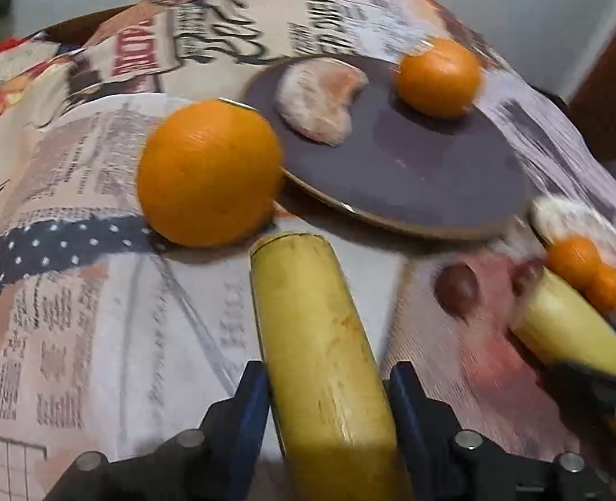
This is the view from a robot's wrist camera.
### 0.3 meters: is pixel (532, 175) farther than that from the camera?
no

### Find the distance between pixel (542, 73) and the camera. A rough figure will do. Reply in plain English.
The range from the camera to pixel (542, 73) is 1.65 meters.

### Need the closer of pixel (59, 410) and pixel (316, 172) to the camera. Reply in plain English.
Looking at pixel (59, 410) and pixel (316, 172), the camera sits closer to pixel (59, 410).

### I'm trying to figure out how much farther back pixel (140, 47) is than pixel (521, 400). Any idea? A rough figure will do. Reply in plain English.
Subtracting the depth of pixel (521, 400) from that of pixel (140, 47) gives 0.13 meters.

### Estimate the distance from the camera to pixel (373, 198). A rough figure will do. Reply in plain English.
The camera's distance to pixel (373, 198) comes out to 0.18 meters.

### Estimate the true distance between pixel (521, 400) and pixel (542, 73). A rough figure will do. Reply in plain English.
From pixel (521, 400) to pixel (542, 73) it is 2.34 meters.

